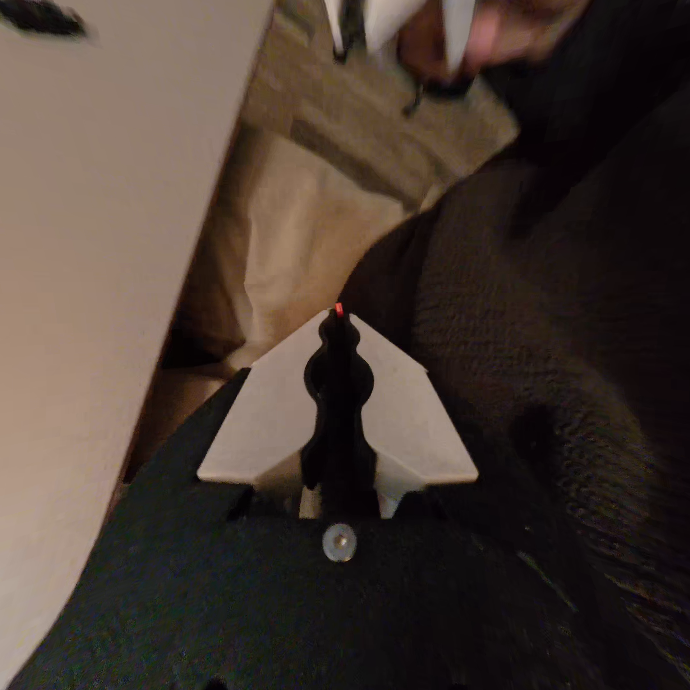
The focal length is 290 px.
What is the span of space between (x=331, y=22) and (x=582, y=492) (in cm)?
17.0

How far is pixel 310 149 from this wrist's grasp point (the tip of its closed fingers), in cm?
116.0

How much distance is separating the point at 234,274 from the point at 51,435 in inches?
5.51

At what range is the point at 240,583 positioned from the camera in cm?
4.5

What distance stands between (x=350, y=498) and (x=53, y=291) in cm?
14.9

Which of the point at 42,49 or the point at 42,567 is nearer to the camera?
the point at 42,567

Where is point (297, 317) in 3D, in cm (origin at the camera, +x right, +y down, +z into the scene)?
(-3.4, -2.0, 20.4)

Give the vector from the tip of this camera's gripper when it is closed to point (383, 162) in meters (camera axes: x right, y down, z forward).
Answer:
(0.166, -0.773, 1.099)

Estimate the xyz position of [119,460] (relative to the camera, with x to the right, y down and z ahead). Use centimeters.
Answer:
(-7.6, 3.9, 9.7)

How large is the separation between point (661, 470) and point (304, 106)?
1.39 m

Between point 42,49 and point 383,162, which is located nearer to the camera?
point 42,49

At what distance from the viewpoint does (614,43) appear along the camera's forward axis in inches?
8.15

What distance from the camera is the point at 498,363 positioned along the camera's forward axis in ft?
0.44

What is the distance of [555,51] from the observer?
0.21 meters

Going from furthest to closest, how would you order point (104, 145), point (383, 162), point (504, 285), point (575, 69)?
point (383, 162)
point (575, 69)
point (504, 285)
point (104, 145)

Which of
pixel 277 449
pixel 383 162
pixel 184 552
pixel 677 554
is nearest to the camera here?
pixel 184 552

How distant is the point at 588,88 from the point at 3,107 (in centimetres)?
34.8

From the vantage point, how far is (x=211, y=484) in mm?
63

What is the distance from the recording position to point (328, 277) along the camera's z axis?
0.727 ft

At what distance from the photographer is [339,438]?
0.17 m

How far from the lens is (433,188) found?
55.59 inches

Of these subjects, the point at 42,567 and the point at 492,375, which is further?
the point at 492,375

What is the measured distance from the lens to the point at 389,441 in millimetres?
72

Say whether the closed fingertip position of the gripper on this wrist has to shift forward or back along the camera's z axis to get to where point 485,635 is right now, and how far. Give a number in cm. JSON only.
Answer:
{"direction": "back", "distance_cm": 11.2}

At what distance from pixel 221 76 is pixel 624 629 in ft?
0.75

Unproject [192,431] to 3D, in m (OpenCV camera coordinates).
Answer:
(-0.039, 0.022, 0.075)

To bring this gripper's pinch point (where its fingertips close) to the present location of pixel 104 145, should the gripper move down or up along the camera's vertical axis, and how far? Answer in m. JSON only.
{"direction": "up", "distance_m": 0.063}
